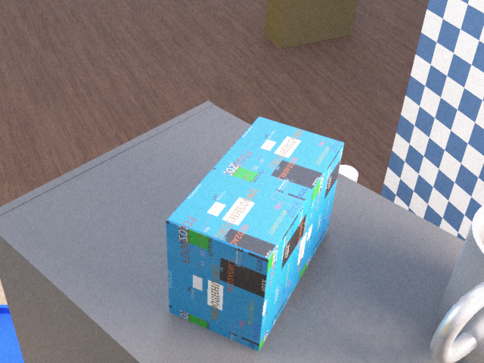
Query: Could you work out the distance between point x=378, y=265 and the box at x=251, y=230?
Result: 12.9 cm
Query: How far from the camera would you say the box at x=251, y=230 is?
Result: 32.5 cm
Query: Please identify which of point x=134, y=192 and point x=22, y=107 is nearest the camera.
Result: Point x=134, y=192
Query: Work out how far point x=365, y=206 is from the camera's viewpoint.
Result: 46.3 cm
Query: How distant is point x=22, y=107 from point x=134, y=192?
Result: 200.5 cm
Query: how far is point x=176, y=327 from point x=331, y=199 in real life
Result: 13.2 cm
Query: How far does the camera sit from point x=176, y=327?
Result: 36.8 cm
